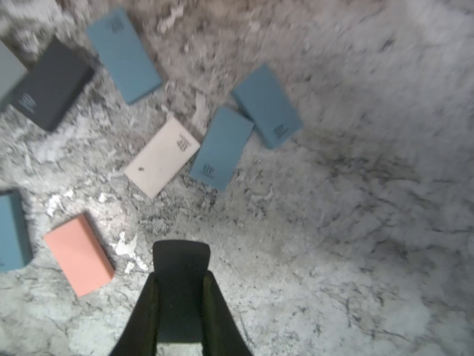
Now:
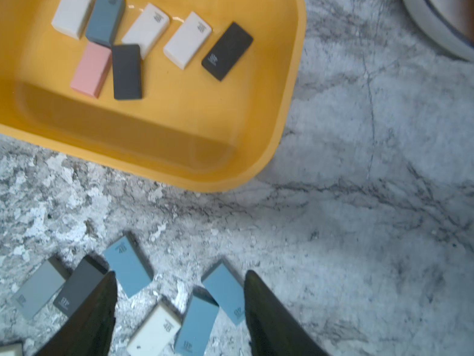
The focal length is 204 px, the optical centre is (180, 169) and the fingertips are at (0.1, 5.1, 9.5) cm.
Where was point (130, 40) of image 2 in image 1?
out of view
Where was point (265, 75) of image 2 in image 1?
out of view
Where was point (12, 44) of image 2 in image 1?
out of view
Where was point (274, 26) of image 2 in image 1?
out of view
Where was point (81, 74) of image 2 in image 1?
out of view
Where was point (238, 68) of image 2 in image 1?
out of view
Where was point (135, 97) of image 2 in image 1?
out of view
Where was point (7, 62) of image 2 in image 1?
out of view
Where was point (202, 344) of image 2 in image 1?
[228, 168]
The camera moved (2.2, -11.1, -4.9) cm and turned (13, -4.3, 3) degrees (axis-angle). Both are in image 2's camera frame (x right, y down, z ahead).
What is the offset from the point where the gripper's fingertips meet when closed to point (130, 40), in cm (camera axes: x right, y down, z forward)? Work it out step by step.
In image 1: out of view, so can't triangulate
Estimated depth ≈ 19.5 cm
Right of the camera ≈ -4.8 cm
Down from the camera ≈ -11.5 cm
Offset = (right, down, depth) - fingertips = (-4.8, -11.5, 19.5) - (0.1, 5.1, 9.5) = (-4.9, -16.6, 10.0) cm
Is that point where the fingertips would close? no
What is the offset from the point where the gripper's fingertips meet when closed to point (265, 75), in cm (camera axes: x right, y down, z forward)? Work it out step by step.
In image 1: out of view, so can't triangulate
Estimated depth ≈ 18.0 cm
Right of the camera ≈ 7.5 cm
Down from the camera ≈ -7.7 cm
Offset = (right, down, depth) - fingertips = (7.5, -7.7, 18.0) - (0.1, 5.1, 9.5) = (7.4, -12.8, 8.5) cm
Is that point where the fingertips would close? no
